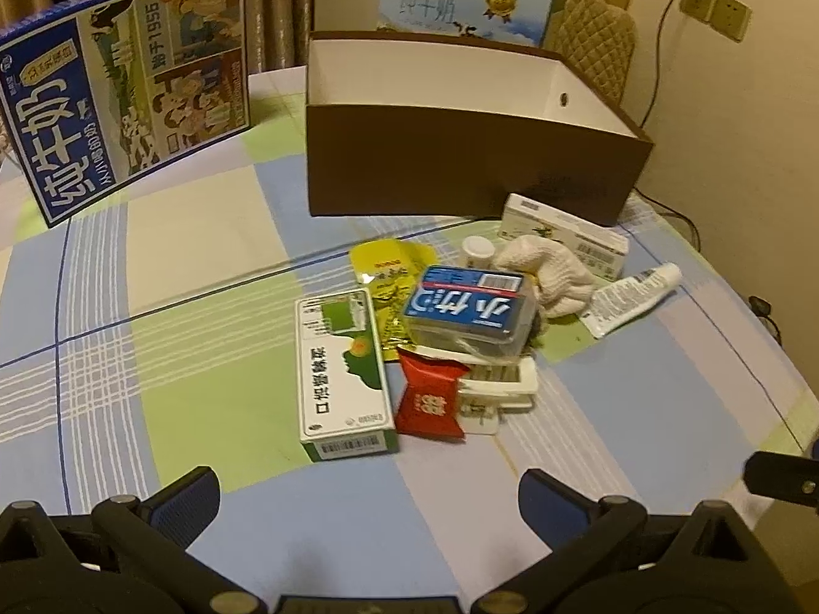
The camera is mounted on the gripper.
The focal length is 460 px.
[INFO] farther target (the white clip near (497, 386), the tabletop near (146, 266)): tabletop
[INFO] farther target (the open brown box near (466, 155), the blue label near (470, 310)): open brown box
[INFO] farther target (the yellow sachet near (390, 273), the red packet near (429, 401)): yellow sachet
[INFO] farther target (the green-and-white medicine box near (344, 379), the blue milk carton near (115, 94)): blue milk carton
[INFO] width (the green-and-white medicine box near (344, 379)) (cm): 5.5
